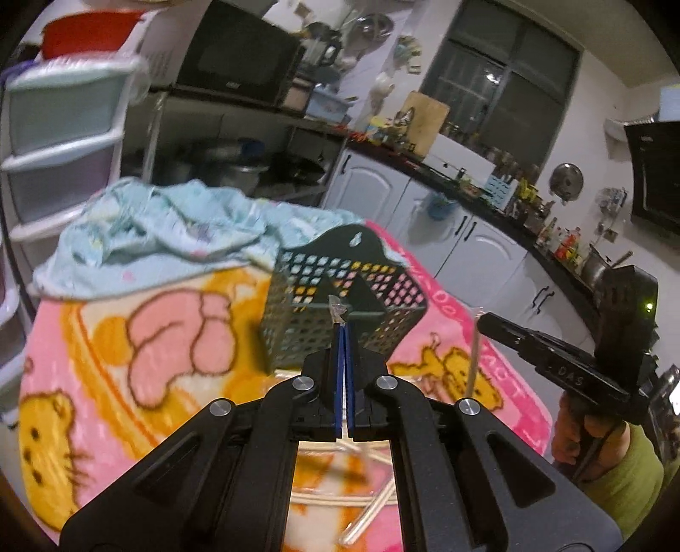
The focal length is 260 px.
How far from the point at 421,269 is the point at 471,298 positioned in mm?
1029

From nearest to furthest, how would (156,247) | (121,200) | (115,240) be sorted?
(115,240) < (156,247) < (121,200)

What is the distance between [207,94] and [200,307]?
0.569m

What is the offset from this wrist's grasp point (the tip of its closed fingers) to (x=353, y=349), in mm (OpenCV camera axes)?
(5, -4, -33)

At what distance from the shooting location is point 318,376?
0.084 meters

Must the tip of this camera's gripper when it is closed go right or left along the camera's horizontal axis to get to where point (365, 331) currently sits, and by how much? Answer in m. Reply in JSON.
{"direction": "right", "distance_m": 0.029}

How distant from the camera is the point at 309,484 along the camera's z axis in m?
0.183

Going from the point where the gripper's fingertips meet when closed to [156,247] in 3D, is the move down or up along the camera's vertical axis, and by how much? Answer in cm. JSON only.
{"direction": "up", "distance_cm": 6.9}

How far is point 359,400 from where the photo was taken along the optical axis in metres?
0.073

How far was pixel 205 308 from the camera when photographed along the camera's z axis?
1.002ft

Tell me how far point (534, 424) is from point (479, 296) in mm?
1246

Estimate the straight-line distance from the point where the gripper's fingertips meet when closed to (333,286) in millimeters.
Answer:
156

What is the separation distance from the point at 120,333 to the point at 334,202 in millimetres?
1481

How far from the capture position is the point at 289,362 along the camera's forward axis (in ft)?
0.911

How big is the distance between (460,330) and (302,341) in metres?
0.366

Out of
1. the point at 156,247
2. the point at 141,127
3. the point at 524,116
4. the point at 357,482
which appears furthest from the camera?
the point at 524,116

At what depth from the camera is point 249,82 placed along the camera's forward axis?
1.911 ft

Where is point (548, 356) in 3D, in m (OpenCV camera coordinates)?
(0.140, 0.058, 0.128)

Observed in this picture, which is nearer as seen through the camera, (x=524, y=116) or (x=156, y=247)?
(x=156, y=247)

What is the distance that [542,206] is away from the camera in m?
1.468

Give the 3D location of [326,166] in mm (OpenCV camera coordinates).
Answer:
(-80, -633, 1503)

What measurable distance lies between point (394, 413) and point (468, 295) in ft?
5.360

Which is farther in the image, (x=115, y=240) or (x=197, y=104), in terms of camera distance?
(x=197, y=104)

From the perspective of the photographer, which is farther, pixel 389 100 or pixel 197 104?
pixel 389 100

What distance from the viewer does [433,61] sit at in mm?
1456

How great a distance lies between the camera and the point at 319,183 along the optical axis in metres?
1.488

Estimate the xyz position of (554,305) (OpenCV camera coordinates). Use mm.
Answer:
(892, 143, 811)
